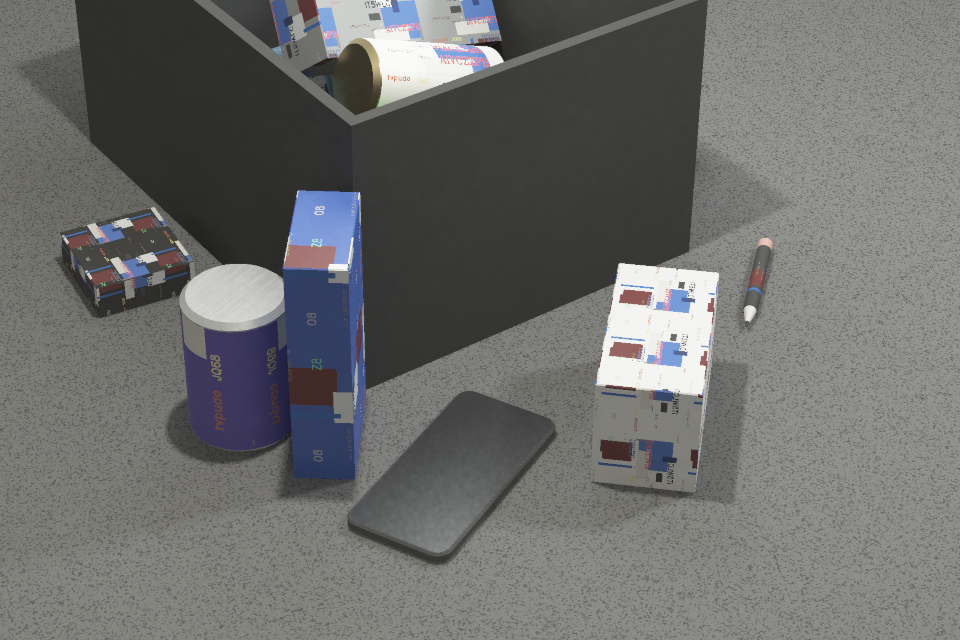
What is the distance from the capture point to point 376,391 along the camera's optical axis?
1614 mm

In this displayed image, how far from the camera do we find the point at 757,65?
197.7 cm

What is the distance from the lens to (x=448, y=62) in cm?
171.2

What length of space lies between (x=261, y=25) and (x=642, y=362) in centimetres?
56.2

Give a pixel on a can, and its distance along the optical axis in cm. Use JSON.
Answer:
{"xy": [236, 357], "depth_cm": 150.6}

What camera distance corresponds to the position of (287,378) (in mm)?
1543

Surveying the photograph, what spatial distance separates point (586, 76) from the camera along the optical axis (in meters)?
1.588

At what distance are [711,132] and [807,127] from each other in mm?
80

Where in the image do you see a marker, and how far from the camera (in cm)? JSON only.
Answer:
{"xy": [757, 279], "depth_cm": 170.6}

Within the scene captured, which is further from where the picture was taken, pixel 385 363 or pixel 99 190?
pixel 99 190

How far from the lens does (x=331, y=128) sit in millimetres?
1505

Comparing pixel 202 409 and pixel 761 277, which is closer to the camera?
pixel 202 409

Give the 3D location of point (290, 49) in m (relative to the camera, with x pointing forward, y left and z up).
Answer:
(1.752, 0.145, 0.206)

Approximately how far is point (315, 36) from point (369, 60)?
0.066 meters

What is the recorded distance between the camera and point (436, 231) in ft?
5.174

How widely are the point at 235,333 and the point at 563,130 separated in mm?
280

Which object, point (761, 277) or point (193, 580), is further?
point (761, 277)

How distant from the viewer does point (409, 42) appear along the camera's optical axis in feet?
5.619

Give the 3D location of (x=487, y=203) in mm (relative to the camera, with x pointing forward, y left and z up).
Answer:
(1593, -5, 81)
